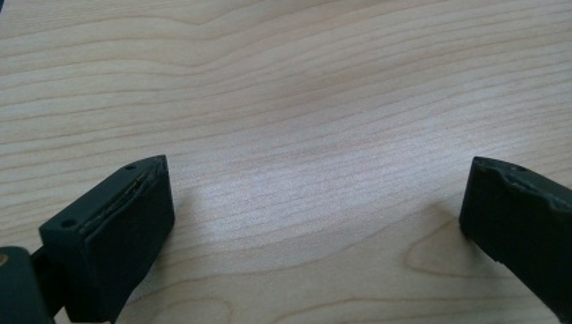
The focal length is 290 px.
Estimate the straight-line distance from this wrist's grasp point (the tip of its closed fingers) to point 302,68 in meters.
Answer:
0.047

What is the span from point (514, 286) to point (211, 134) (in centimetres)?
11.0

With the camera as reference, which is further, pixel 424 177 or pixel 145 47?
pixel 145 47

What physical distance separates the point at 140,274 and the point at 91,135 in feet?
0.220

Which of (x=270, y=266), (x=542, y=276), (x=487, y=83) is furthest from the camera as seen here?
(x=487, y=83)

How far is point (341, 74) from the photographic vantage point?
0.394 feet

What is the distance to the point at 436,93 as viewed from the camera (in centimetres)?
11.6

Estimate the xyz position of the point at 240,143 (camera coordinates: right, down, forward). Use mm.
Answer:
(-17, -7, 108)

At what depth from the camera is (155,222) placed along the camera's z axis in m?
0.076

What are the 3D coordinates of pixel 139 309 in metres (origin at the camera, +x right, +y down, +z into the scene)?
(-0.044, 0.044, 0.086)

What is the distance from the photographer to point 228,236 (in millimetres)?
95

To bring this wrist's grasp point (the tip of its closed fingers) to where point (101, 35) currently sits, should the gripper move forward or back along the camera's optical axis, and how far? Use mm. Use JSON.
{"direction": "forward", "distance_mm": 18}

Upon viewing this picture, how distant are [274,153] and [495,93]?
9.1 centimetres

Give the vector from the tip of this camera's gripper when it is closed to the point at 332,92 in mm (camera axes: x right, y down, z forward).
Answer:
(9, -35, 3)

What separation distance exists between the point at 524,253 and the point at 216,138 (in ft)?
0.315

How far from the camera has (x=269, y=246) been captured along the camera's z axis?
0.305 feet

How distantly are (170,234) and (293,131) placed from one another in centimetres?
5.5

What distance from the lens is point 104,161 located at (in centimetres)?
10.6

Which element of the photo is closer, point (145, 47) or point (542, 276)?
point (542, 276)

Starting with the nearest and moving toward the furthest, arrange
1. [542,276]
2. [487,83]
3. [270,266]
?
[542,276], [270,266], [487,83]

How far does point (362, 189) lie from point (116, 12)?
0.138m

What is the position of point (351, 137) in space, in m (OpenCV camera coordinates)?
(0.024, -0.009, 0.108)

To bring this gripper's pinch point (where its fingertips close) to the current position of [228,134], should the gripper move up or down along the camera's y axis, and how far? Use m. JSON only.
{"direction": "up", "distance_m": 0.018}

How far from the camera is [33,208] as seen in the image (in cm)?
9.9

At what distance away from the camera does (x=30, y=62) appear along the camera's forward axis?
12.6 centimetres

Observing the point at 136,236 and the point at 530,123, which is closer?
the point at 136,236

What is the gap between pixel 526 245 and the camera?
6.6 centimetres
